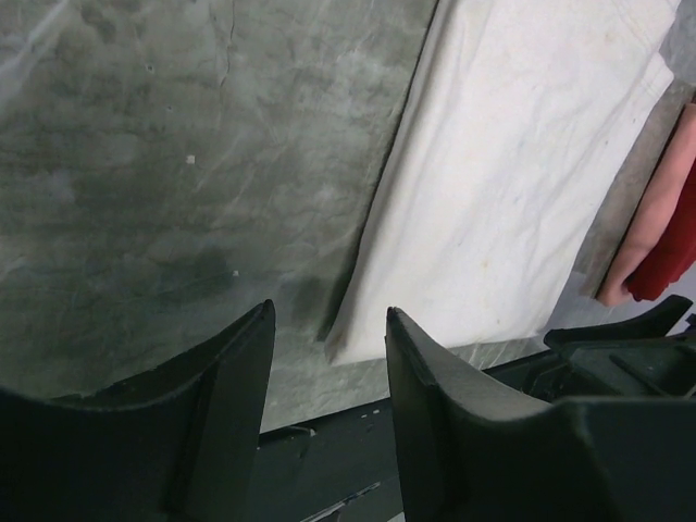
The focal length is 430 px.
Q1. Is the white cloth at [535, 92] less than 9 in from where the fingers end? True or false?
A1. True

